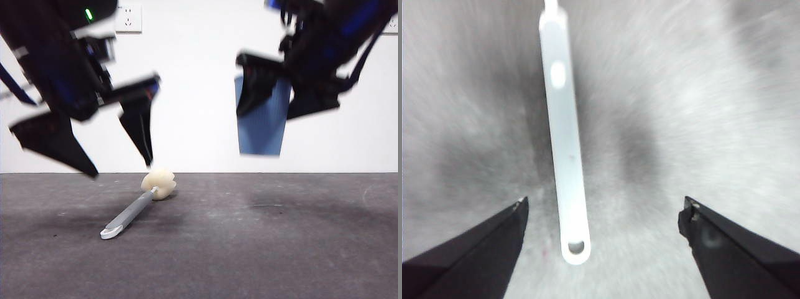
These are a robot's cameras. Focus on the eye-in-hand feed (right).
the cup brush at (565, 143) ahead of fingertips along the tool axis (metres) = 0.071
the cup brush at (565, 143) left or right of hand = left
